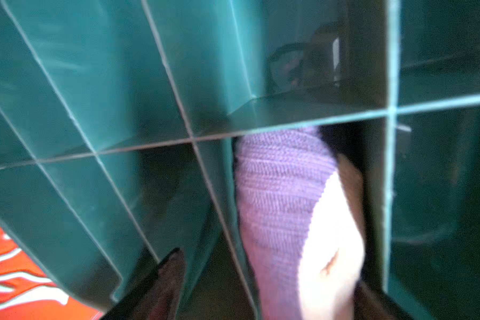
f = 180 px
Query: I need to center on the sock at pixel (299,187). Shift left or right?
Result: Right, that's it.
Query: In the image seen by the wrist camera, must the arm shift upward or downward to aim at the sock at pixel (299,187)?
Result: Nudge it up.
